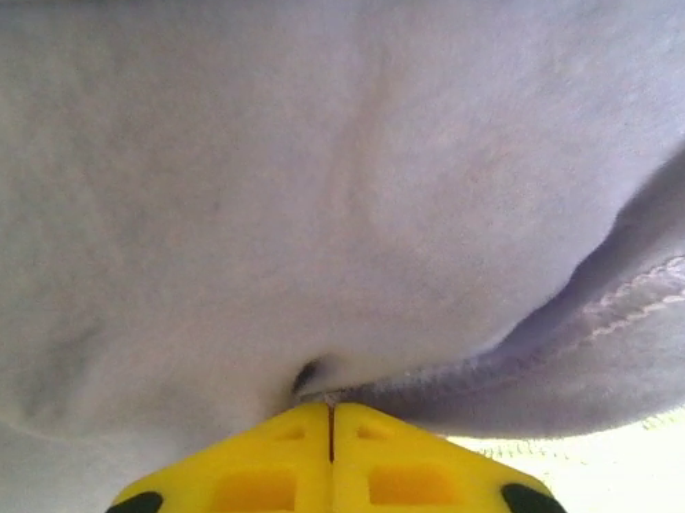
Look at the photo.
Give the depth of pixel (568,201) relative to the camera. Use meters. About 0.099 meters
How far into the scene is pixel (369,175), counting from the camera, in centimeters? About 10.7 centimeters
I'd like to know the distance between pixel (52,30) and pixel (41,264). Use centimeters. About 5.2 centimeters
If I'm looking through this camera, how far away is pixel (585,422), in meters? About 0.099 meters
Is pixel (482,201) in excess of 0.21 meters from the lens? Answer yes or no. No
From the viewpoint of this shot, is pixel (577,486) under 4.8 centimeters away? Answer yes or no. No
